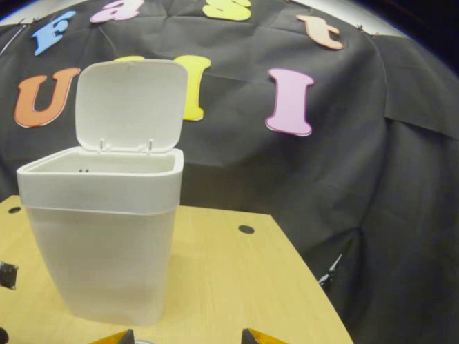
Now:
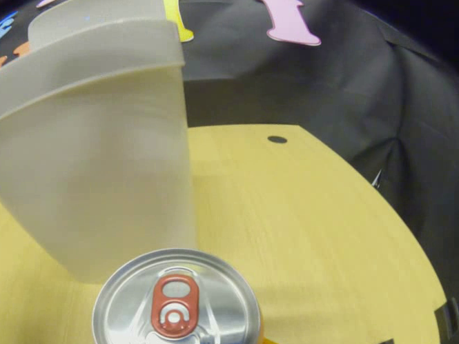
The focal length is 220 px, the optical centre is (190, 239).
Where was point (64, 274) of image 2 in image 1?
[58, 310]
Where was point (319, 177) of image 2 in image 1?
[270, 267]
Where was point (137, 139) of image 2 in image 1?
[142, 250]
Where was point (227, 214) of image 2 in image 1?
[188, 290]
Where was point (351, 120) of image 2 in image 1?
[319, 212]
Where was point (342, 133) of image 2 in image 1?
[307, 223]
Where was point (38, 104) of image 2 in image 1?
[90, 213]
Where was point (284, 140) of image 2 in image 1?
[252, 231]
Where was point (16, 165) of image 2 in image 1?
[62, 240]
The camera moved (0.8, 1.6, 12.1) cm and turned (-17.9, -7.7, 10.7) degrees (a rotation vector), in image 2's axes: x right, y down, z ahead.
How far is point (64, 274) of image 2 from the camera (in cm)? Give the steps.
Match in image 1: (58, 310)
Lens distortion: too large to triangulate
Estimated depth ~ 28.2 cm
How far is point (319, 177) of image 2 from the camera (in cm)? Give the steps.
Match in image 1: (270, 267)
Lens distortion: too large to triangulate
Estimated depth ~ 37.4 cm
